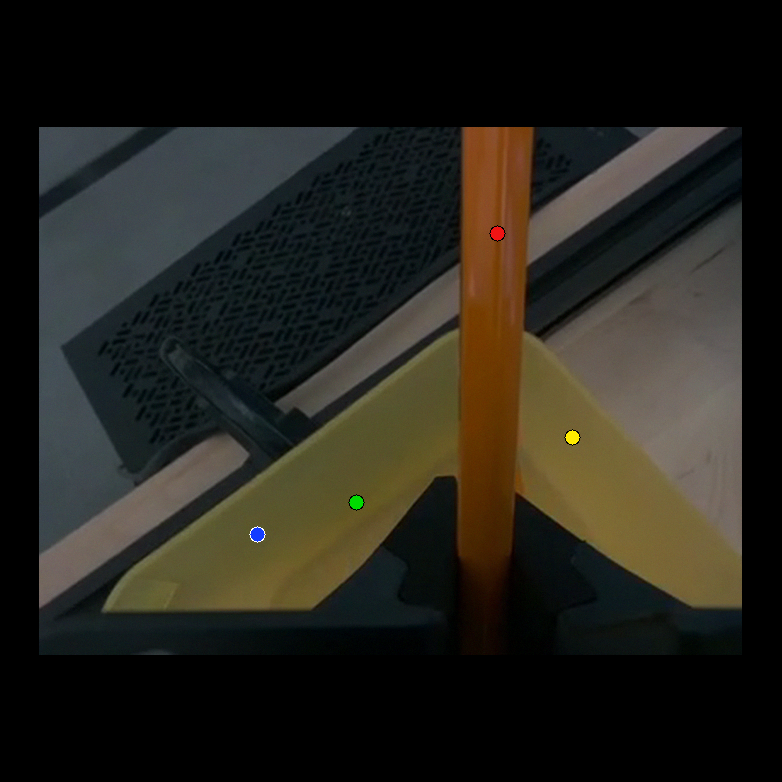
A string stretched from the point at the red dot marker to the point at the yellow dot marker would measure 10 cm.
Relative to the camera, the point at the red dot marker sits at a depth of 6 cm.
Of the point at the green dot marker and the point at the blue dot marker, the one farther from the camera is the point at the green dot marker.
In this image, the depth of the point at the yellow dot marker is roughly 15 cm.
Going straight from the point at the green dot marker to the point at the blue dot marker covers 4 cm.
